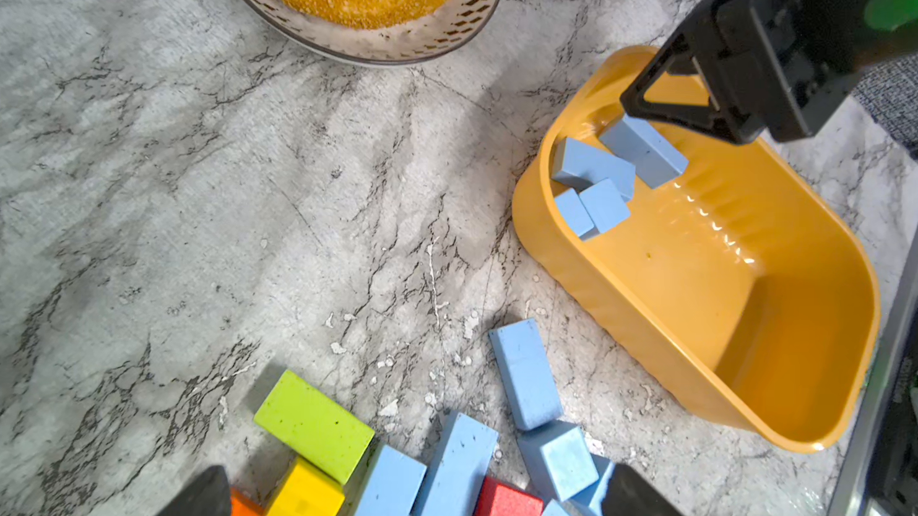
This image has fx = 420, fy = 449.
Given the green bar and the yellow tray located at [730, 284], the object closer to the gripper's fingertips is the green bar.
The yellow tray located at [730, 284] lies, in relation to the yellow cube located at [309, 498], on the right side of it in the image.
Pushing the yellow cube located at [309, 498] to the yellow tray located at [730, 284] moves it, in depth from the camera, farther
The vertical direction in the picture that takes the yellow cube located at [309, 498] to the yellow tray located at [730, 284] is up.
